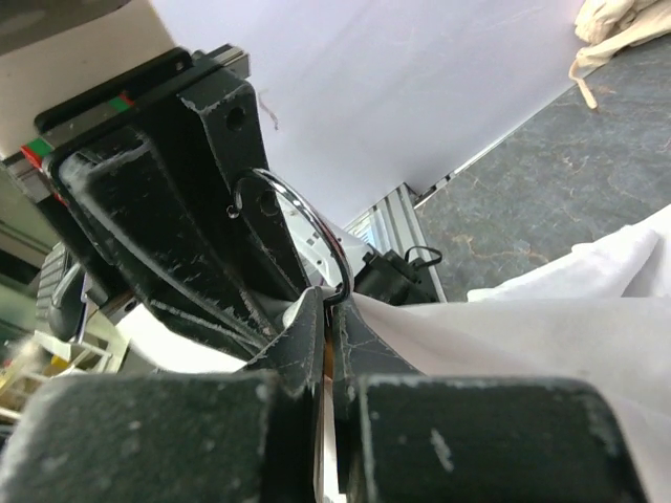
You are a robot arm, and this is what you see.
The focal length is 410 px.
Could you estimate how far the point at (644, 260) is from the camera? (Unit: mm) 375 mm
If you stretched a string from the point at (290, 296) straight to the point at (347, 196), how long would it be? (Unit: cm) 67.4 cm
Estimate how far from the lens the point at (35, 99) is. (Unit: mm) 105 mm
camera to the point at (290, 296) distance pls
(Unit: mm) 155 mm
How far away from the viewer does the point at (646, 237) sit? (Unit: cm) 38.7 cm
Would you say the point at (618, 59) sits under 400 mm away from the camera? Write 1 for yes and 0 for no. 0
